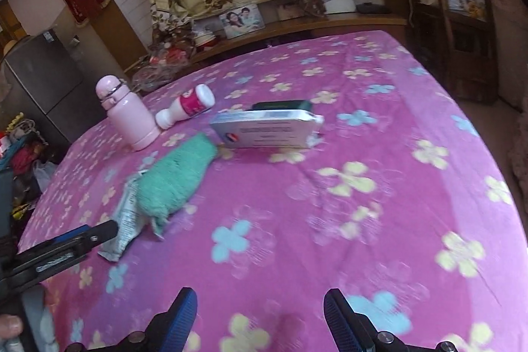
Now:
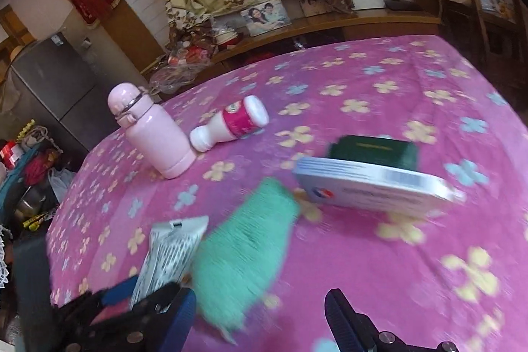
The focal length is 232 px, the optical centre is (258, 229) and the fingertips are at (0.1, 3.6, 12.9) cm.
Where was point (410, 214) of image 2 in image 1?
[294, 144]
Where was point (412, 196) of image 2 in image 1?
[283, 124]
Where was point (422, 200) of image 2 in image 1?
[291, 126]
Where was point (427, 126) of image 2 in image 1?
[332, 93]
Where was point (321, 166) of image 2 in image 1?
[227, 116]
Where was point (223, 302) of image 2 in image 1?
[152, 195]
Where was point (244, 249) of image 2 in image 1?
[172, 168]
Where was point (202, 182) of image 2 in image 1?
[161, 149]
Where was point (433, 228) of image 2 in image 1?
[313, 152]
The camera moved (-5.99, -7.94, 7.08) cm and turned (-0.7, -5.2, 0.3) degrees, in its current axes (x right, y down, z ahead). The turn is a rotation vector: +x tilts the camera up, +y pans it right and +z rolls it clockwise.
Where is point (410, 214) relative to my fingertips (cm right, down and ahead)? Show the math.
Same point in image 1: (294, 144)
Lens distortion: too large to triangulate
Depth ≈ 14.8 cm
Right of the camera ≈ 11.5 cm
Down from the camera ≈ -1.1 cm
Offset = (right, down, depth) − fingertips = (11.5, -1.1, 14.8) − (0.1, 3.6, 12.9) = (11.4, -4.7, 1.9) cm
Would closing now pinch that exact spot? no
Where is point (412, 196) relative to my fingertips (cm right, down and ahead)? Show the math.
Same point in image 1: (283, 124)
Lens distortion: too large to triangulate
Depth ≈ 12.6 cm
Right of the camera ≈ 10.0 cm
Down from the camera ≈ -2.2 cm
Offset = (right, down, depth) − fingertips = (10.0, -2.2, 12.6) − (0.1, 3.6, 12.9) = (9.9, -5.8, -0.3) cm
Would closing now pinch that exact spot? no
